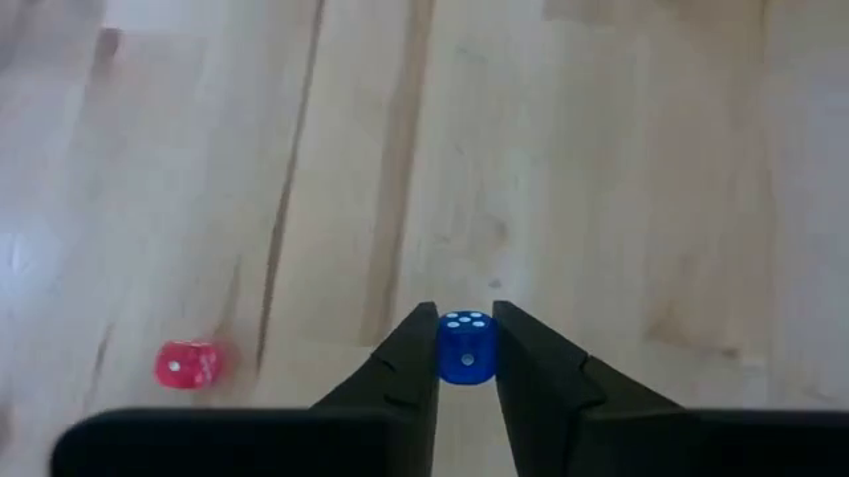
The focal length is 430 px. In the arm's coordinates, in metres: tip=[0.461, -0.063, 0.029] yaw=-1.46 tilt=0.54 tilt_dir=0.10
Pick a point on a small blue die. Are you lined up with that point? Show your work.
Small blue die: at (464, 347)
Going straight down, the gripper lands at: (467, 317)
Error right in the image ≈ -0.001 m
Error up in the image ≈ -0.007 m
Image right, in the arm's axes = (cos(yaw), sin(yaw)) = (cos(-1.46), sin(-1.46)) = (0.111, -0.994)
Image up, in the arm's axes = (-sin(yaw), cos(yaw)) = (0.994, 0.111)
Move = error right * image right + error up * image up = -0.001 * (0.111, -0.994) + (-0.007) * (0.994, 0.111) = (-0.007, 0.000) m
Goal = tip + move = (0.461, -0.063) + (-0.007, 0.000) = (0.454, -0.063) m
Distance to move = sqrt((-0.007)^2 + 0.000^2) = 0.007 m
Lined up (within 0.02 m)? 0.007 < 0.02, so yes
